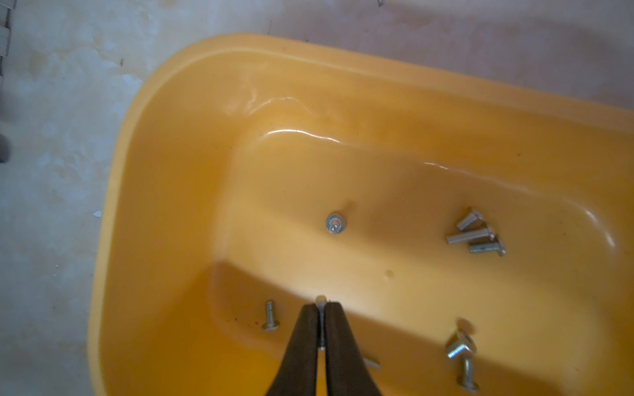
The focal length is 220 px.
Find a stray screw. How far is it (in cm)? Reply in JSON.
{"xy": [474, 216], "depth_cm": 12.2}
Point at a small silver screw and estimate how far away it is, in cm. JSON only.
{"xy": [271, 325], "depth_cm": 14.4}
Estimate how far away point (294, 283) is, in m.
0.144
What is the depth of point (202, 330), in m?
0.138
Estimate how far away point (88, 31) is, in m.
0.157
